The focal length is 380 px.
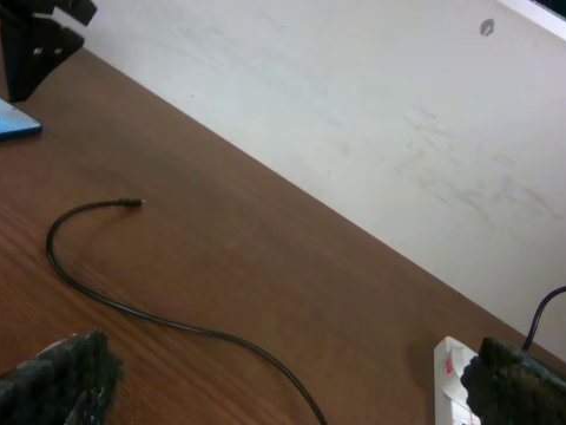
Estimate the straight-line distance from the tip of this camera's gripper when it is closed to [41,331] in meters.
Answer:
0.228

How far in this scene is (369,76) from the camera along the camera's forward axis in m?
0.553

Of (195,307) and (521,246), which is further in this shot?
(521,246)

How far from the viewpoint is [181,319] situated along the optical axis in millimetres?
312

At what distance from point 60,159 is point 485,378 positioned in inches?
16.92

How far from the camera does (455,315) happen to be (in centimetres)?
54.7

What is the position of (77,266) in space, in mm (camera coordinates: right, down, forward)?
(-162, 42, 306)

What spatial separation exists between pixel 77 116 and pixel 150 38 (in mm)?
231

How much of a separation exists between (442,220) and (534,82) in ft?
0.736

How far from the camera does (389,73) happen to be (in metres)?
0.543

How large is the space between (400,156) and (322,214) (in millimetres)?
148

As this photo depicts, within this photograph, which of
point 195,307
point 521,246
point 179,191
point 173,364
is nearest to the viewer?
point 173,364

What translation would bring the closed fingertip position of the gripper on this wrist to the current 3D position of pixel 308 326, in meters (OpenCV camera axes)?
(0.022, 0.078, 0.283)

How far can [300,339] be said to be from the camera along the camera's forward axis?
0.357 metres

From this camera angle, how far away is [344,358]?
365mm

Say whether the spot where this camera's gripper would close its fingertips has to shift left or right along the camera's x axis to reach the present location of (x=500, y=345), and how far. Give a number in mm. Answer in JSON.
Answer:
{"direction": "right", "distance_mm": 46}

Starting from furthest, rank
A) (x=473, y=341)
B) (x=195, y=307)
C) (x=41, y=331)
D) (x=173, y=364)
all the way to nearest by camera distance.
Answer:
(x=473, y=341)
(x=195, y=307)
(x=173, y=364)
(x=41, y=331)

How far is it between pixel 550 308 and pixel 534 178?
0.214 metres

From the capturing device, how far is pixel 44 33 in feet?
1.002

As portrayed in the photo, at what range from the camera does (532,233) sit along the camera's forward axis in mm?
551

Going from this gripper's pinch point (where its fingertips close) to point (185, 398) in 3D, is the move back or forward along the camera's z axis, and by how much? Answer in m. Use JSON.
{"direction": "forward", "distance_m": 0.166}

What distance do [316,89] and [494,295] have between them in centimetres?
43.2

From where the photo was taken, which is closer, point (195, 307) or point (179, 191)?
point (195, 307)

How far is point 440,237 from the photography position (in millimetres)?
597

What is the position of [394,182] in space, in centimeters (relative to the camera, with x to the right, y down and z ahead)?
(17.4, -4.7, 59.1)

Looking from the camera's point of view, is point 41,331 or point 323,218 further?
point 323,218

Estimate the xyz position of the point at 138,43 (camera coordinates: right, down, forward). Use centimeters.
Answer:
(-24.3, -28.6, 65.0)
